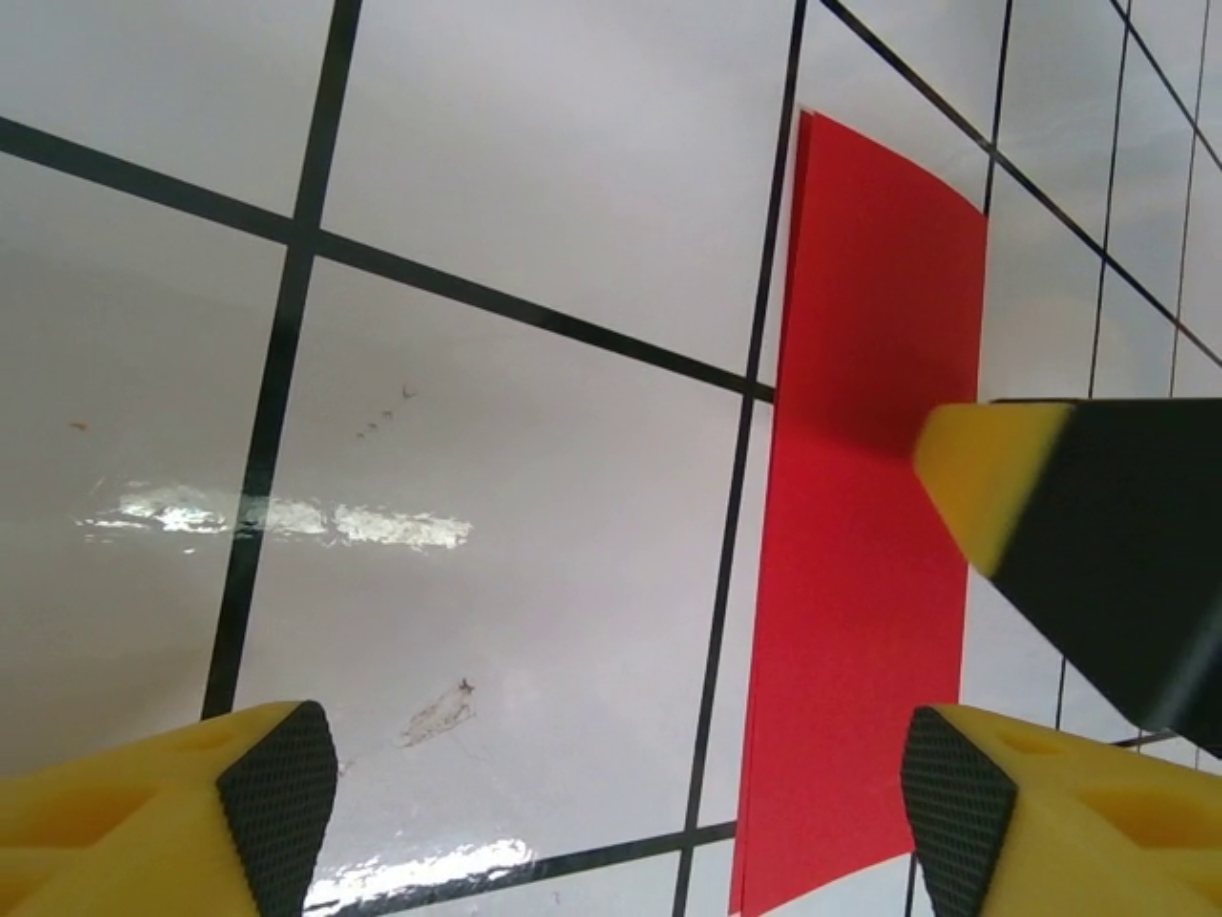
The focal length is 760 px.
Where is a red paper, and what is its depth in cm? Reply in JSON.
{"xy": [863, 574], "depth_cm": 20.2}
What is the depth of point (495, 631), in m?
0.13
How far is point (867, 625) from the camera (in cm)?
20.4
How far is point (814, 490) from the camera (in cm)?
18.7
